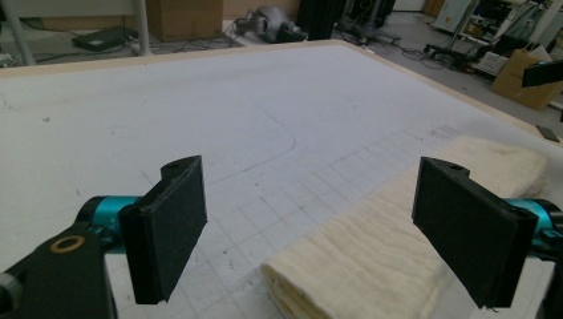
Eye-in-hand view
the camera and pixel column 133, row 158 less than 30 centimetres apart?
Yes.
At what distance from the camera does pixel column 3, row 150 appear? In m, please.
0.212 metres.
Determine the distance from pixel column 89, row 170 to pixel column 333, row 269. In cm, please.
18.6 centimetres.
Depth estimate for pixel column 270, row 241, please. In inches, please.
7.6 inches.
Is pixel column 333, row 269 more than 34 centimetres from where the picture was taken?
No.
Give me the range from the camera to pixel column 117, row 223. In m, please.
0.073 metres.
